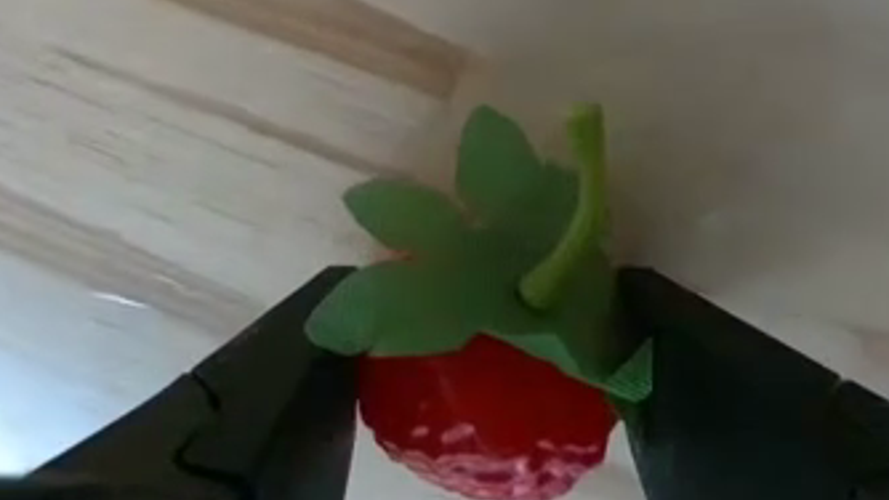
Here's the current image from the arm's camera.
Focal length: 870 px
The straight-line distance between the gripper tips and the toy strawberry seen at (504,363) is 0.6 inches.
